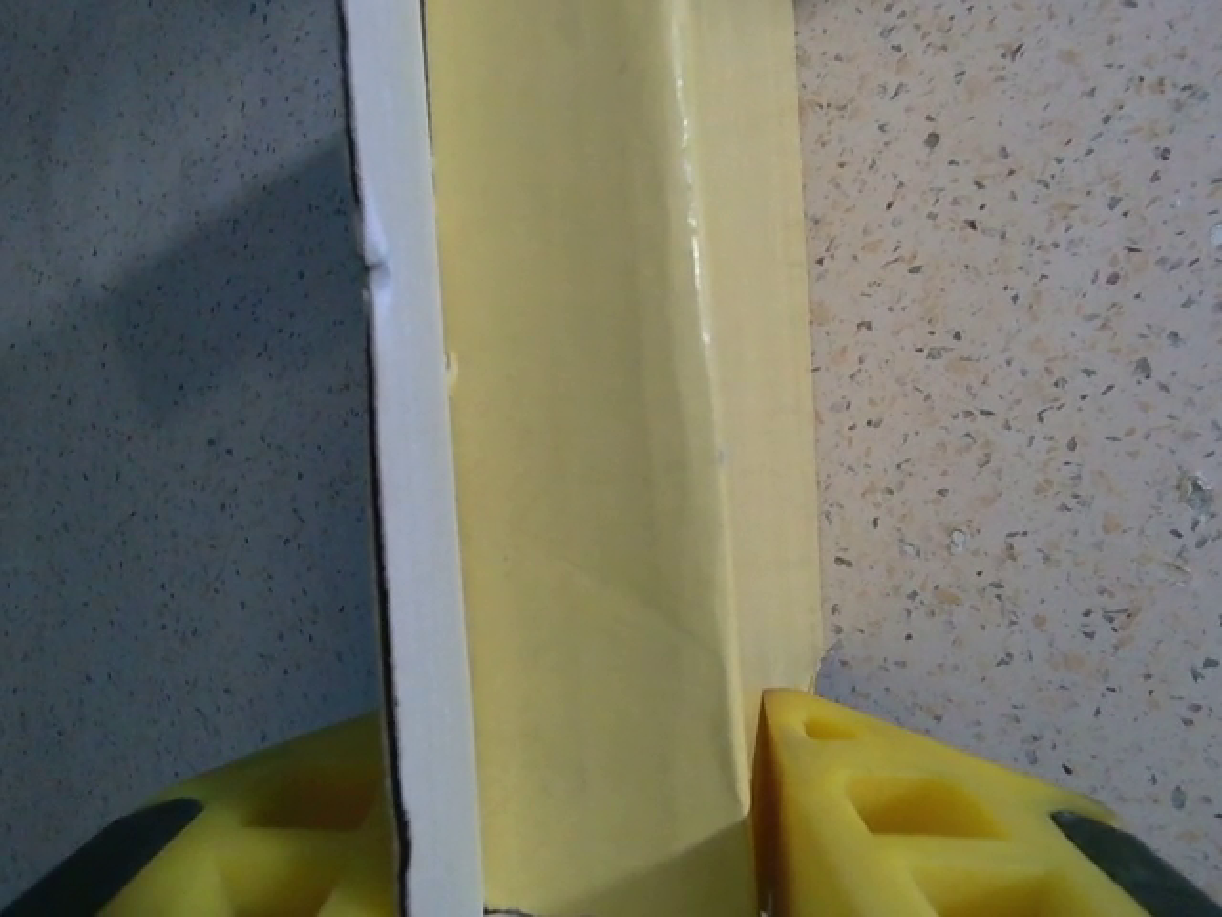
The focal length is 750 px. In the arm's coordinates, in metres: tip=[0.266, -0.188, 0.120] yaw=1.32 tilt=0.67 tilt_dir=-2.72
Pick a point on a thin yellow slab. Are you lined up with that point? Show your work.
Thin yellow slab: pixel (617, 163)
Going straight down, the gripper lands at: (621, 730)
Error right in the picture: about 0.011 m
Error up in the picture: about 0.061 m
Picture right, in the arm's axes = (cos(yaw), sin(yaw)) = (cos(1.32), sin(1.32)) = (0.248, 0.969)
Picture up, in the arm's axes = (-sin(yaw), cos(yaw)) = (-0.969, 0.248)
Move = error right * picture right + error up * picture up = 0.011 * (0.248, 0.969) + 0.061 * (-0.969, 0.248) = (-0.056, 0.026) m
New position = tip + move = (0.266, -0.188) + (-0.056, 0.026) = (0.210, -0.162) m
Distance to move = sqrt((-0.056)^2 + 0.026^2) = 0.062 m
Lined up (within 0.02 m)? 0.062 >= 0.02, so no
